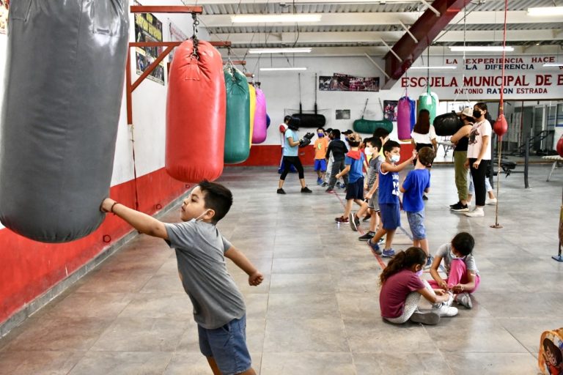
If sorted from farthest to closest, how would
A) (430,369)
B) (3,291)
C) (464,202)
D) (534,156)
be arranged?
(534,156)
(464,202)
(3,291)
(430,369)

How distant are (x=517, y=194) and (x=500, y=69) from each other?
782 centimetres

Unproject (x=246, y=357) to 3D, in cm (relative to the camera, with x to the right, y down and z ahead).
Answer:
(-17, 81, 248)

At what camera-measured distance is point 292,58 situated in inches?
667

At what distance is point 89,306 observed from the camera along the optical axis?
4.23m

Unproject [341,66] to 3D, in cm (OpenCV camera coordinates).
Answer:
(195, -396, 1692)

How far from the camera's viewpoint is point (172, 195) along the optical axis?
9.42m

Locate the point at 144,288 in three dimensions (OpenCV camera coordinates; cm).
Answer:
(-124, 91, 470)

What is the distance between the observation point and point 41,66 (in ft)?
6.43

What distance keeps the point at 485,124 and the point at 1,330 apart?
21.7 ft

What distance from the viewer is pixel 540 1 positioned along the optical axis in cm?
1147

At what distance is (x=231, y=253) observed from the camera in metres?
2.60

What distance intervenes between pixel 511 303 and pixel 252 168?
1326 centimetres

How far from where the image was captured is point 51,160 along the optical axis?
6.52ft

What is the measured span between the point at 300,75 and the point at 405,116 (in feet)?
16.5

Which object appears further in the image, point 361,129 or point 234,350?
point 361,129

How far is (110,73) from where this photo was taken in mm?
2115

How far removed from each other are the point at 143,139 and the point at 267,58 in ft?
33.5

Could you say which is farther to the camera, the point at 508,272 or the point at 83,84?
the point at 508,272

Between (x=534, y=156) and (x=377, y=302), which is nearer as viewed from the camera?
(x=377, y=302)

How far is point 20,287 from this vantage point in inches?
156

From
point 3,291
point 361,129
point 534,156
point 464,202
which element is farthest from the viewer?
point 534,156

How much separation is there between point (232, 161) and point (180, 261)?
1.98 metres
